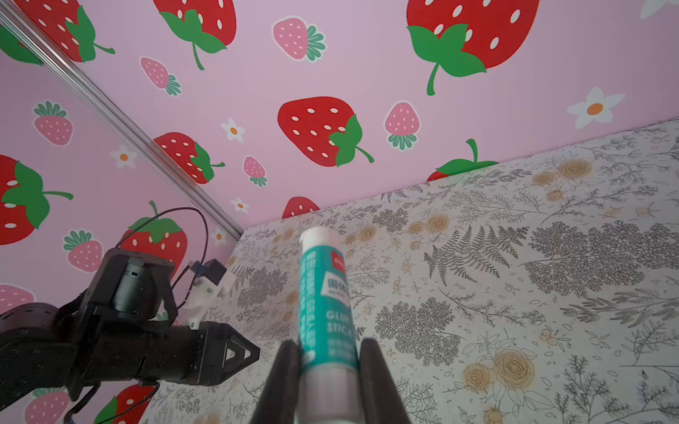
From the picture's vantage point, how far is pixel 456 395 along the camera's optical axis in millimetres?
345

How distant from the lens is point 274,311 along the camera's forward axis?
60.2 cm

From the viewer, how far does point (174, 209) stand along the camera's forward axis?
78.2cm

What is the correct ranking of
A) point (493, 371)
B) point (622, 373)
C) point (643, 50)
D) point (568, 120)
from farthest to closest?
point (568, 120)
point (643, 50)
point (493, 371)
point (622, 373)

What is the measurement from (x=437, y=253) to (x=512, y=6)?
1.111 feet

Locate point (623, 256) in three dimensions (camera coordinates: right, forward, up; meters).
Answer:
(0.325, 0.345, -0.046)

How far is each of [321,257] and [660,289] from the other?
392mm

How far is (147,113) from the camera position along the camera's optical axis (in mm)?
687

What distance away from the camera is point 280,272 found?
67.7cm

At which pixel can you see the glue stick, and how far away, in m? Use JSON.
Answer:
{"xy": [324, 294], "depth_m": 0.102}

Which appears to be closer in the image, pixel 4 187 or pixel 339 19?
pixel 339 19

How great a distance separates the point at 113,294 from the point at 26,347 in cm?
6.6

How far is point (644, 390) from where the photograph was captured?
274mm

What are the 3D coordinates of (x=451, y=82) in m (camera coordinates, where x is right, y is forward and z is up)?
(0.178, 0.457, 0.195)

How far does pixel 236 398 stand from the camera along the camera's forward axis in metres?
0.509

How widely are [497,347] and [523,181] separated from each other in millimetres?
259

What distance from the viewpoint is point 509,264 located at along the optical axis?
1.334 feet

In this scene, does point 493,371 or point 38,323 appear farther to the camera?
point 493,371
